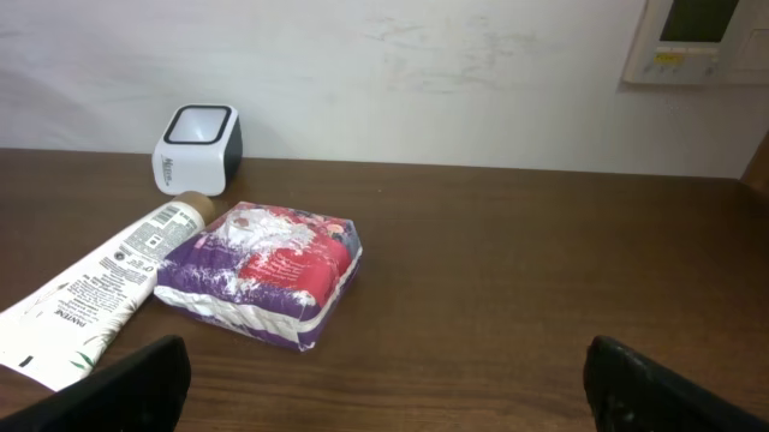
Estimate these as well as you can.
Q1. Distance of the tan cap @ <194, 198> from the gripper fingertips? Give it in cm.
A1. 36.8 cm

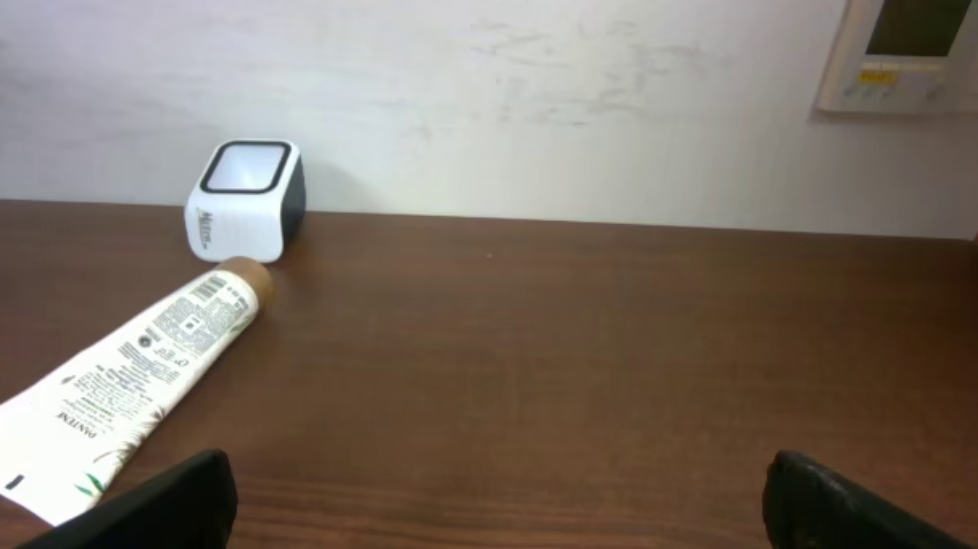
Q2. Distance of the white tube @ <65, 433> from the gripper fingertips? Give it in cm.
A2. 28.9 cm

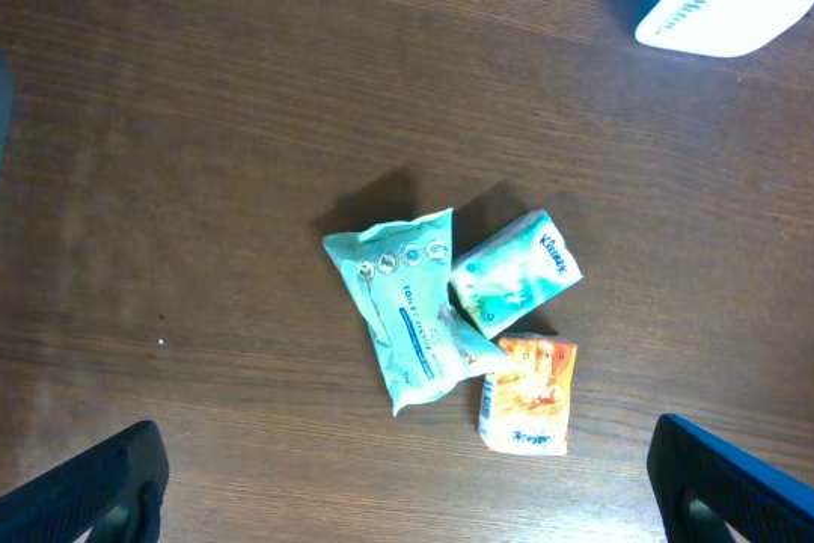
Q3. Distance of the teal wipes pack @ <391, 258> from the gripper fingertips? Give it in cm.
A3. 20.3 cm

